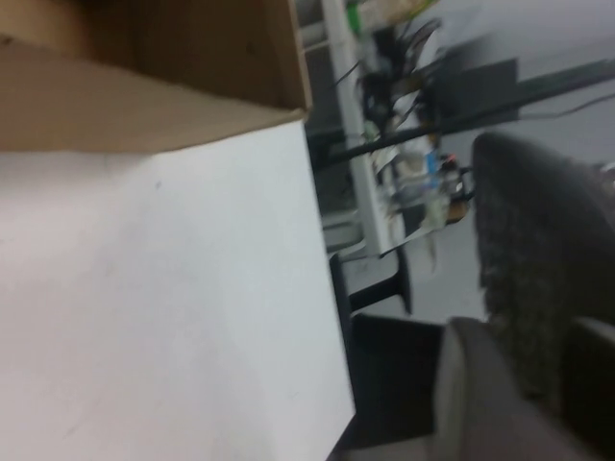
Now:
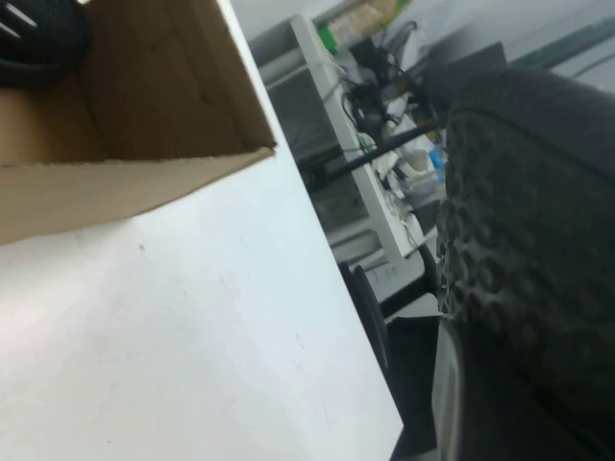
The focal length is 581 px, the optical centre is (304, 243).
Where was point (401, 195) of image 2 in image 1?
[392, 192]
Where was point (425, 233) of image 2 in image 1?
[407, 235]
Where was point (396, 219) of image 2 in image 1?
[383, 215]
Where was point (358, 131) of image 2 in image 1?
[366, 118]
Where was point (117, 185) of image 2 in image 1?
[170, 116]
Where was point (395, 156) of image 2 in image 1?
[394, 151]
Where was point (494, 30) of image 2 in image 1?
[512, 46]
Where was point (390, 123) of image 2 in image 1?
[396, 118]
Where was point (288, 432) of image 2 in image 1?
[261, 390]
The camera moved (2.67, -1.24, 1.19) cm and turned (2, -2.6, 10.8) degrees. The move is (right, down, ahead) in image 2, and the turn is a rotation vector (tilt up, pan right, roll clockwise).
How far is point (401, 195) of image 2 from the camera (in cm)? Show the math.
In image 1: (392, 192)
Lens distortion: small
With the camera's turn undone = (392, 192) rotated by (-2, 2.6, -10.8) degrees = (409, 194)
Shift in x = 409 - 401 = 8 px, too small to triangulate
Depth ≈ 141.1 cm
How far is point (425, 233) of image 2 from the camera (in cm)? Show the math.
In image 1: (407, 235)
Lens distortion: small
With the camera's turn undone = (407, 235) rotated by (-2, 2.6, -10.8) degrees = (433, 233)
Shift in x = 433 - 425 = 8 px, too small to triangulate
Depth ≈ 156.1 cm
